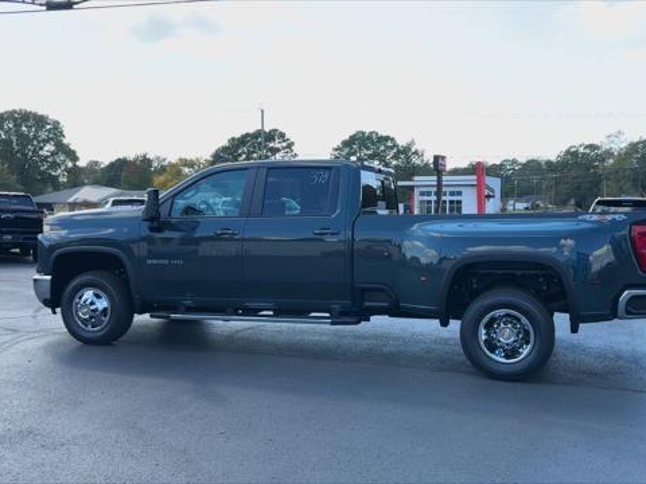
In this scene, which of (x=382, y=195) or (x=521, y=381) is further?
(x=382, y=195)

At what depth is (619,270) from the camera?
5.74 metres

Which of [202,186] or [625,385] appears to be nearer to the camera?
[625,385]

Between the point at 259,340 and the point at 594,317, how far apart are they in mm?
3802

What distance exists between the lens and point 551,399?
17.9ft

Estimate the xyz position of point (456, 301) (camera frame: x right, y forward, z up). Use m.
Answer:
(1.34, 6.56, -0.60)

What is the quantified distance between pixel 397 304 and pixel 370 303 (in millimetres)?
301

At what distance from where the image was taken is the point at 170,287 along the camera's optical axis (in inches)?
282

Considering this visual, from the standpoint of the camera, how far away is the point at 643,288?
5789mm

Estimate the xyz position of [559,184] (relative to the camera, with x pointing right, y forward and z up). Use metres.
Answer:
(22.79, 62.63, 5.52)

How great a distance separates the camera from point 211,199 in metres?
7.14

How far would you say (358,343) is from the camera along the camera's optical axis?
25.2ft

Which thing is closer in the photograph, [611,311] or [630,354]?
[611,311]

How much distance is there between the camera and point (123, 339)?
7921mm

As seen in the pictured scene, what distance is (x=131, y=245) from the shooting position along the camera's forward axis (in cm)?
725

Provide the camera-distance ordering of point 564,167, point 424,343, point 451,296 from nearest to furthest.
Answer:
1. point 451,296
2. point 424,343
3. point 564,167

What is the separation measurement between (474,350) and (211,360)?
2674 mm

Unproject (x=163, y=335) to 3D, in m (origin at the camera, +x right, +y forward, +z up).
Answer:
(-1.95, 8.19, -1.14)

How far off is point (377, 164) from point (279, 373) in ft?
8.64

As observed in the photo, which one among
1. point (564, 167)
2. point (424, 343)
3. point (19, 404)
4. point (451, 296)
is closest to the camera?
point (19, 404)

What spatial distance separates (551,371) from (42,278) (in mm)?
5535

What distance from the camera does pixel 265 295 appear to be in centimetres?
687

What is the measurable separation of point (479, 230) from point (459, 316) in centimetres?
101
